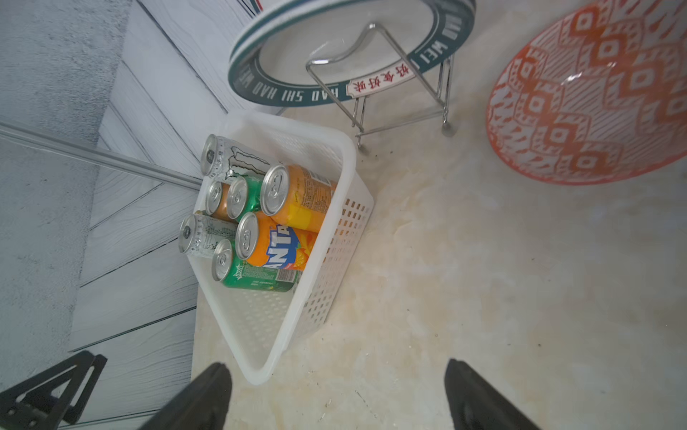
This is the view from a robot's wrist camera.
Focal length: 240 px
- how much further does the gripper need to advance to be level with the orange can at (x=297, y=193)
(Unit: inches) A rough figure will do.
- 8 in forward.
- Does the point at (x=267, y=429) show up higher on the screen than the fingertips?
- No.
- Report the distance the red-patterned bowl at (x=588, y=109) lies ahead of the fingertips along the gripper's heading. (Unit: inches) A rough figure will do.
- Close to 6 in.
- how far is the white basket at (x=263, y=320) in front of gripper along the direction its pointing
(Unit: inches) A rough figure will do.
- Approximately 8 in.
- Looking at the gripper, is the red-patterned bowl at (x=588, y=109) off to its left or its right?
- Right, that's it.
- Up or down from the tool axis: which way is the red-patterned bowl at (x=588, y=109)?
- In the tool frame, the vertical direction toward the red-patterned bowl at (x=588, y=109) is up.
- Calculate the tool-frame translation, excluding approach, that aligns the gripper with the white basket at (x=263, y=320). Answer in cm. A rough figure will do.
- The alignment correction needed for the white basket at (x=263, y=320) in gripper coordinates is 11 cm to the left and 18 cm down.
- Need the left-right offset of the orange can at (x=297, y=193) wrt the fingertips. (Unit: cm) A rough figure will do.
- Close to 5 cm to the left.
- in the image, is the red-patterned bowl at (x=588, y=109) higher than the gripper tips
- Yes.
